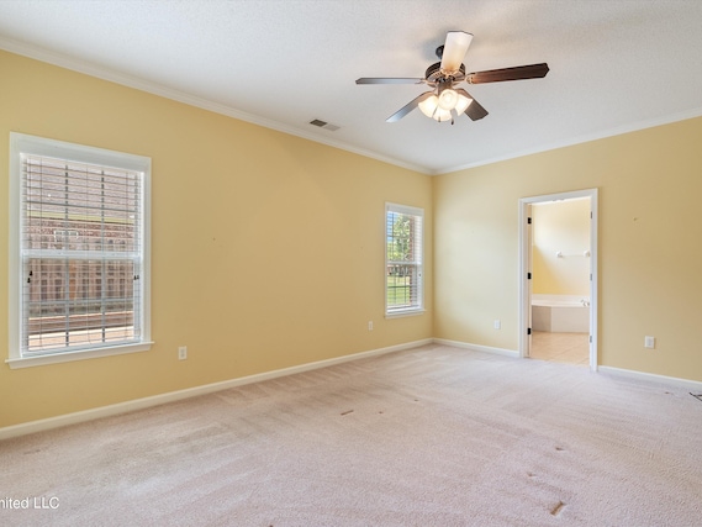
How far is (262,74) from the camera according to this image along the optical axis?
9.90ft

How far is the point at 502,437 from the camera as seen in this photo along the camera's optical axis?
266 centimetres

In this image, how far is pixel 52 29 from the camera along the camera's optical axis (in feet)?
7.95

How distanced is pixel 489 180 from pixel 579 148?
1.16m

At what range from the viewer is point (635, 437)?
268cm

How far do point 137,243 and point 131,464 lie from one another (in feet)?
5.65

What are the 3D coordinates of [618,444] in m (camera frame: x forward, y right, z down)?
(2.57, 1.83, 1.24)

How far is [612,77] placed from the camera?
3.05m

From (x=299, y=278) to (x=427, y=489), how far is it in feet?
8.77

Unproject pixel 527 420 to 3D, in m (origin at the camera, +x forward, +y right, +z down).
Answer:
(2.97, 1.40, 1.25)

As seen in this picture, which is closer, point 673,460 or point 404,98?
point 673,460

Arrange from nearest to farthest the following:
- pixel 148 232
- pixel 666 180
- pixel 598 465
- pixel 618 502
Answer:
pixel 618 502 → pixel 598 465 → pixel 148 232 → pixel 666 180

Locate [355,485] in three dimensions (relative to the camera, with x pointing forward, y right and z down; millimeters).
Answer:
(2054, 27, 1230)

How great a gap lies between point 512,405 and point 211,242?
3139 mm

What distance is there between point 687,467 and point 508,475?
1.14 meters

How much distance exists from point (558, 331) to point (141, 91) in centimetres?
750

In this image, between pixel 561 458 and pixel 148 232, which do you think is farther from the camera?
pixel 148 232

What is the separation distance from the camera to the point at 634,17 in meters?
2.33

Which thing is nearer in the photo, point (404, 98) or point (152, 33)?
point (152, 33)

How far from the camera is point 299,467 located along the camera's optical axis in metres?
2.24

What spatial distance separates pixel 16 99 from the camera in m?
2.59

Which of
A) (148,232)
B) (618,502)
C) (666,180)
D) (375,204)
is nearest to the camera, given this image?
(618,502)

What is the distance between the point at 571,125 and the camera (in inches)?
161
